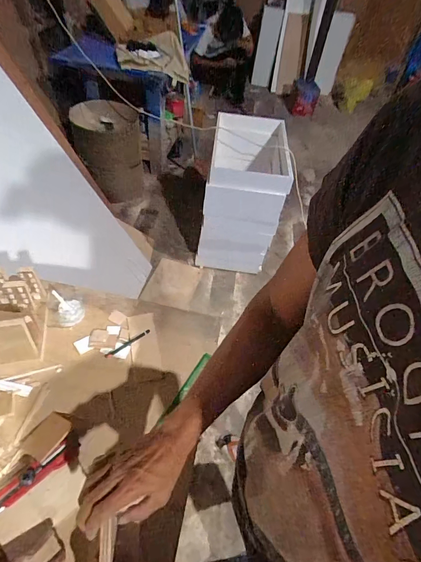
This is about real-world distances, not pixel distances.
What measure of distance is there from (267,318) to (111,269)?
4.858 feet

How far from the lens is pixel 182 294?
6.112ft

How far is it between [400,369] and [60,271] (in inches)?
58.15

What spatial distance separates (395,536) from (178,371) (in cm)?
53.4

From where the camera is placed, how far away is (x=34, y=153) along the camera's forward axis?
5.292 feet

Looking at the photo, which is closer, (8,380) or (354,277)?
(354,277)

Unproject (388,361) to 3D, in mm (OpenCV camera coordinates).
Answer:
(119, 53, 226)

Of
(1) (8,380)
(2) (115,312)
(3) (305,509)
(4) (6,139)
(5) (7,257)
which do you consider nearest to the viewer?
(3) (305,509)

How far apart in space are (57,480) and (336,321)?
0.516 metres

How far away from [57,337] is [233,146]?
1.528 m

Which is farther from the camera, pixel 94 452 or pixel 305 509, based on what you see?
pixel 94 452

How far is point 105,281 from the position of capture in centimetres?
170.1

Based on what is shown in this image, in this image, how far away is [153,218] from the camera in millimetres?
2397

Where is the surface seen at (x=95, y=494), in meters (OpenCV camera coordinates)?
(-0.142, 0.263, 0.417)

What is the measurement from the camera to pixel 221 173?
4.814 ft

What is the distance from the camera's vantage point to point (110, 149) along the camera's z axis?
2.371 meters

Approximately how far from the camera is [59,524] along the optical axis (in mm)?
502

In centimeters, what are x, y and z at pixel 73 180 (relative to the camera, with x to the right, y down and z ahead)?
(-70.3, -51.3, 173.4)

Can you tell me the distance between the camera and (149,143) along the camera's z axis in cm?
263.5

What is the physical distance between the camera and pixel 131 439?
0.600 m

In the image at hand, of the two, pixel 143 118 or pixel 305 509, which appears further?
pixel 143 118

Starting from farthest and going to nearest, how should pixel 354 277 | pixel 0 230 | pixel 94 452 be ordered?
pixel 0 230, pixel 94 452, pixel 354 277

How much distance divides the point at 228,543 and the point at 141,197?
222.2 cm
